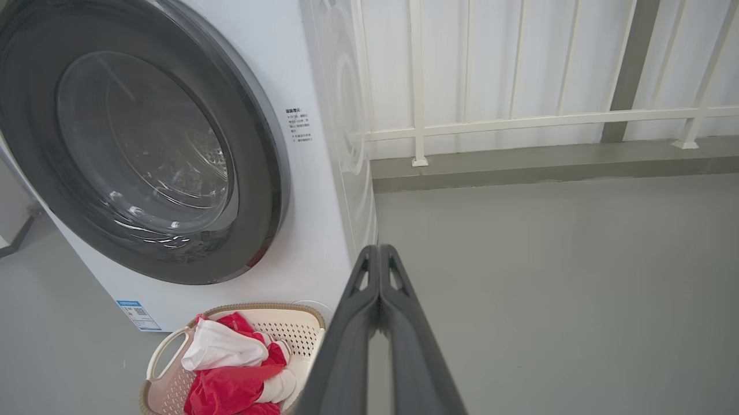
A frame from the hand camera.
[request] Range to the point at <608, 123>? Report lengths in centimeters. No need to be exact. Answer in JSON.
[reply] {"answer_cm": 131}
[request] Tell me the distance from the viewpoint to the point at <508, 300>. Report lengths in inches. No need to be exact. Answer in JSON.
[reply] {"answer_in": 28}
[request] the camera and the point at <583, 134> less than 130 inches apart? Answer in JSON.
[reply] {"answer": true}
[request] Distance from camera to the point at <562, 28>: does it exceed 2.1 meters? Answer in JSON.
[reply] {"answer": false}
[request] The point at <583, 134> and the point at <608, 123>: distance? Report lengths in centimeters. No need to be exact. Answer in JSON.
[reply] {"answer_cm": 11}
